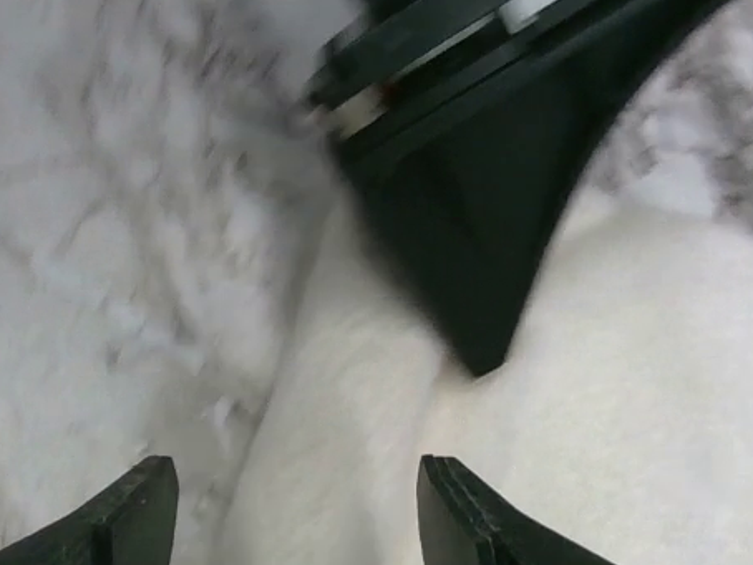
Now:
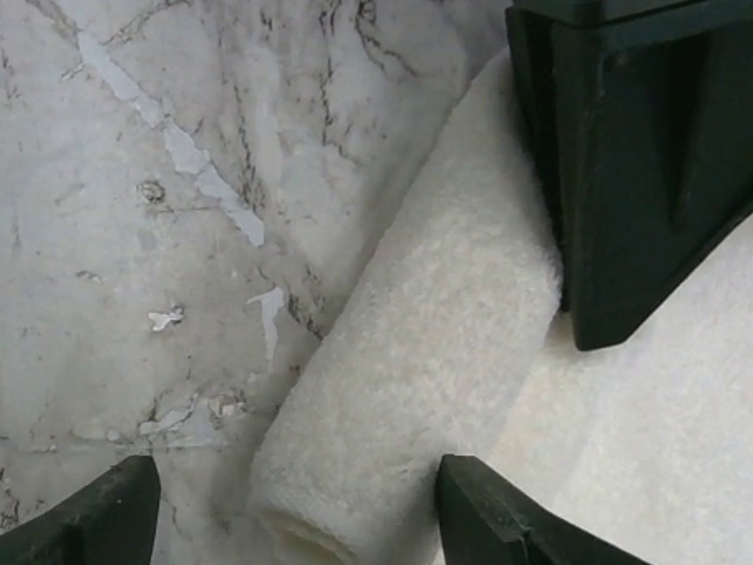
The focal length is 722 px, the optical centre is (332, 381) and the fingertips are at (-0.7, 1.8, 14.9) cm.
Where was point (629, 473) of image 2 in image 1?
[559, 473]
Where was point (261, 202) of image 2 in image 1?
[192, 338]
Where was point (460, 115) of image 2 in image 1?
[330, 223]
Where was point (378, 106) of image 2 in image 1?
[269, 236]
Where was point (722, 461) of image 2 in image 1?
[650, 441]
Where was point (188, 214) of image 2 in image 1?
[139, 363]
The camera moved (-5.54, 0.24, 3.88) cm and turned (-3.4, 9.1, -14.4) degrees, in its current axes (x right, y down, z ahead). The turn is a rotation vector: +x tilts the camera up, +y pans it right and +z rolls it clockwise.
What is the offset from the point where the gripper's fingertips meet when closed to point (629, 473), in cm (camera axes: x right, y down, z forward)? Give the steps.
Same point in image 1: (559, 473)
Lens distortion: small
With the camera's turn undone = (559, 473) rotated by (3.4, -9.1, 14.4) degrees = (415, 465)
Parallax in x = 415 - 629 = -214 px
Pixels from centre = 415 - 332 = 83 px
Depth = (focal length * move right - pixels from centre * move ahead) / parallax = (722 * (-5.54) - 83 * 3.88) / (-214) = (-3999.88 - 322.04) / (-214) = -4321.92 / (-214) = 20.2 cm
Right of the camera = (x - centre x) * depth / focal length = (629 - 332) * 20.2 / 722 = 8.3 cm
Down from the camera = (y - centre y) * depth / focal length = (473 - 381) * 20.2 / 722 = 2.6 cm
From the fingertips = (right, down, depth) - fingertips = (8.3, 2.6, 20.2) - (-0.7, 1.8, 14.9) = (9.0, 0.8, 5.3) cm
Between the fingers? no
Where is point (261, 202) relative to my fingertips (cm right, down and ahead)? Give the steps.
Same point in image 1: (192, 338)
Lens distortion: small
With the camera's turn undone = (192, 338) rotated by (3.4, -9.1, 14.4) degrees = (90, 242)
Parallax in x = 90 - 261 = -171 px
Pixels from centre = 90 - 332 = -242 px
Depth = (focal length * move right - pixels from centre * move ahead) / parallax = (722 * (-5.54) - (-242) * 3.88) / (-171) = (-3999.88 - (-938.96)) / (-171) = -3060.92 / (-171) = 17.9 cm
Right of the camera = (x - centre x) * depth / focal length = (261 - 332) * 17.9 / 722 = -1.8 cm
Down from the camera = (y - centre y) * depth / focal length = (202 - 381) * 17.9 / 722 = -4.4 cm
From the fingertips = (right, down, depth) - fingertips = (-1.8, -4.4, 17.9) - (-0.7, 1.8, 14.9) = (-1.1, -6.2, 3.0) cm
Between the fingers? no
